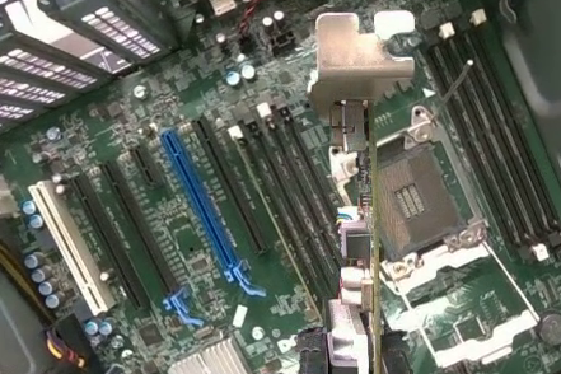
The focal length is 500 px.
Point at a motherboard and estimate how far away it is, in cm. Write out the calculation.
Pixel: (183, 192)
Edges: (83, 325), (529, 116)
Size in the image = sqrt((529 - 83)^2 + (325 - 116)^2) = 493 px
Actual size: about 30.4 cm
Depth = focal length * actual size / size in the image = 500 * 30.4 / 493 = 30.8 cm
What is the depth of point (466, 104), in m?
0.30
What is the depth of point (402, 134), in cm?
30.5
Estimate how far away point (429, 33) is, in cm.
29.8
